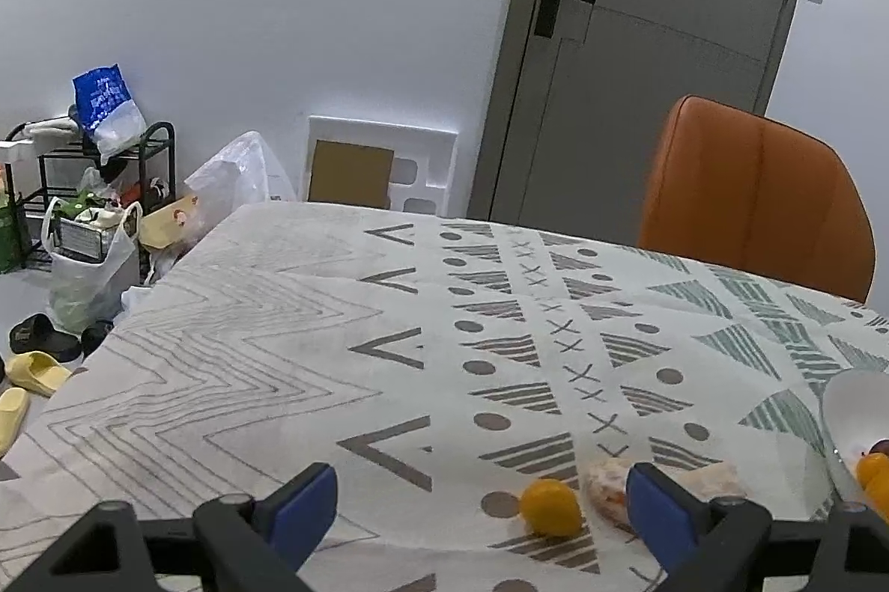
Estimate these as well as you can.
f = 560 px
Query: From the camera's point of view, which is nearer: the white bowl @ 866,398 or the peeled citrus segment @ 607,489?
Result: The nearer one is the peeled citrus segment.
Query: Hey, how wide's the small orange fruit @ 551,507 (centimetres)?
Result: 2.5cm wide.
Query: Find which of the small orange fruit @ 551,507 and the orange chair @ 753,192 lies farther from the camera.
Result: That would be the orange chair.
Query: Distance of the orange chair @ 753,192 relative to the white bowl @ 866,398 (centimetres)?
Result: My estimate is 55.0cm.
